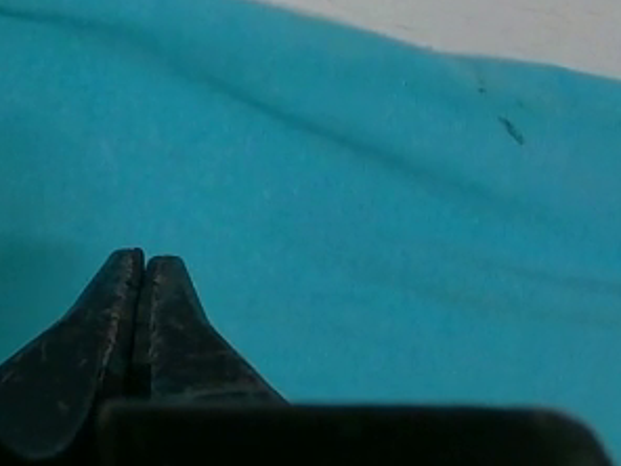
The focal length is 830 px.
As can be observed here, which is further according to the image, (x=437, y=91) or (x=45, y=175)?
(x=437, y=91)

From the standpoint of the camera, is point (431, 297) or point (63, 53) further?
point (431, 297)

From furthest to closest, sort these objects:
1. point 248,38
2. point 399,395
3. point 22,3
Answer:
point 399,395
point 248,38
point 22,3

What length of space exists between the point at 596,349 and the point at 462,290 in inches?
1.93

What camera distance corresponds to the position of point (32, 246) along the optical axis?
7.24 inches

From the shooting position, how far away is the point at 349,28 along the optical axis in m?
0.216

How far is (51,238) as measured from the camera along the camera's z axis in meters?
0.186

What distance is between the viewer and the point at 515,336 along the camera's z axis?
243mm

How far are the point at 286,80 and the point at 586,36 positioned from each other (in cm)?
9.8

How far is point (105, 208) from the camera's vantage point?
0.191 m

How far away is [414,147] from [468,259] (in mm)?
35

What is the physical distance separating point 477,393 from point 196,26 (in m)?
0.125

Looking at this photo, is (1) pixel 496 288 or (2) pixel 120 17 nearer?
(2) pixel 120 17

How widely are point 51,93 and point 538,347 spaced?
0.498 feet

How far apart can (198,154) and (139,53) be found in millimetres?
28

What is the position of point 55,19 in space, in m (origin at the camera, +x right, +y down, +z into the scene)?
(-0.059, -0.050, 0.184)

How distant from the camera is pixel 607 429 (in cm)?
25.8

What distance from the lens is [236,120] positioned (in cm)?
20.4

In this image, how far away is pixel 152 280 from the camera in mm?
126

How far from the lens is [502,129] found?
238 millimetres

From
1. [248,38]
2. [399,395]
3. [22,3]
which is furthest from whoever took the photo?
[399,395]

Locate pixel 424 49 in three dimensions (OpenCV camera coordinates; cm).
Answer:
(3.0, -5.0, 22.7)

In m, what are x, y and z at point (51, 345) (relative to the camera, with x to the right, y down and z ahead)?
(-0.031, 0.014, 0.097)
